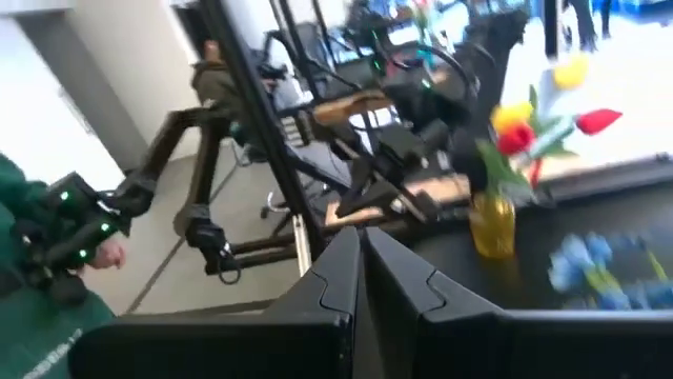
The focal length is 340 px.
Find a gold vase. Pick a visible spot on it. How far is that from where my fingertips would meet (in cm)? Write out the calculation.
Where the fingertips would meet: at (368, 245), depth ≈ 10.9 cm
Gold vase: at (494, 211), depth ≈ 55.1 cm
Forward = object depth − fingertip depth = 55.1 − 10.9 = 44.2 cm
Right of the fingertips ≈ 24.8 cm
Down from the fingertips ≈ 2.0 cm
Total distance = √(forward² + right² + down²) = √(44.2² + 24.8² + 2.0²) = 50.7 cm
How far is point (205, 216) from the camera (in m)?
0.77
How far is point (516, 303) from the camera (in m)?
0.51
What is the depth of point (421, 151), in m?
0.42
